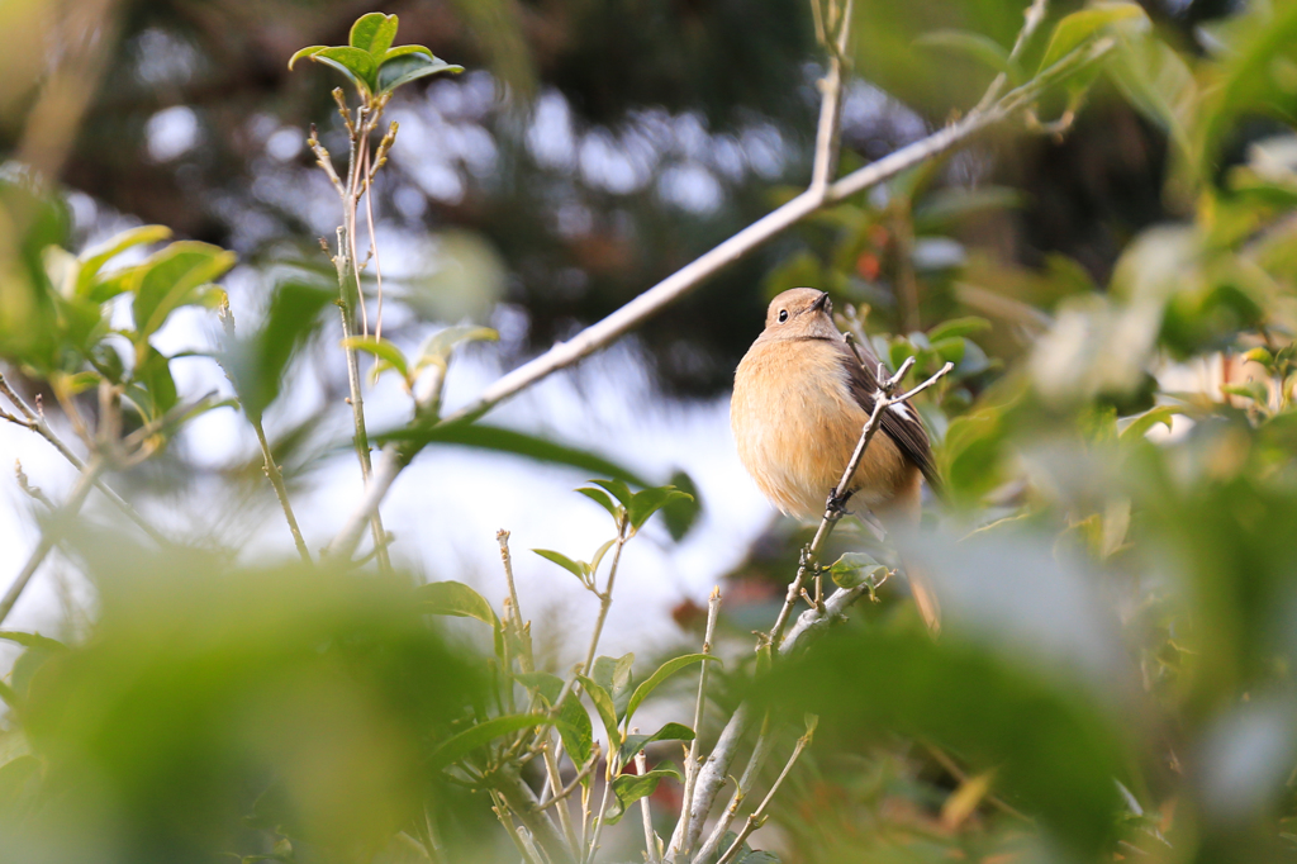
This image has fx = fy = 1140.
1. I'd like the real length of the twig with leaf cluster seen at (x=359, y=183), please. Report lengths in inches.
8.1
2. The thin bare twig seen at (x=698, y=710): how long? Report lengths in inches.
3.4
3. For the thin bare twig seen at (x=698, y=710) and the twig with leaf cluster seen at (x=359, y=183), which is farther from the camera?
twig with leaf cluster
